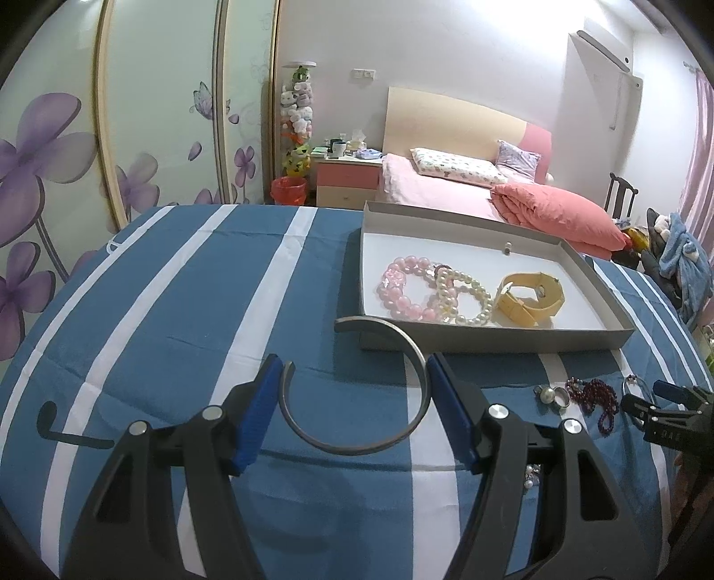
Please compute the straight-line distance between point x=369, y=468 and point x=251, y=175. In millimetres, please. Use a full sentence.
The estimated distance from point x=251, y=175 to point x=369, y=468 is 1916 millimetres.
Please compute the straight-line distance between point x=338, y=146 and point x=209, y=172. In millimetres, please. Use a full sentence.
The estimated distance from point x=209, y=172 to point x=338, y=146 is 981 millimetres.
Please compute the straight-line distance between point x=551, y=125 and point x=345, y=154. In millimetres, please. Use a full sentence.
The estimated distance from point x=345, y=154 to point x=551, y=125 is 1890 millimetres.
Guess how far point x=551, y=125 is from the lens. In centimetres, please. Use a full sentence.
Point x=551, y=125 lies at roughly 163.3 centimetres from the camera.
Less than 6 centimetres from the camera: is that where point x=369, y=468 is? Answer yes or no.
no
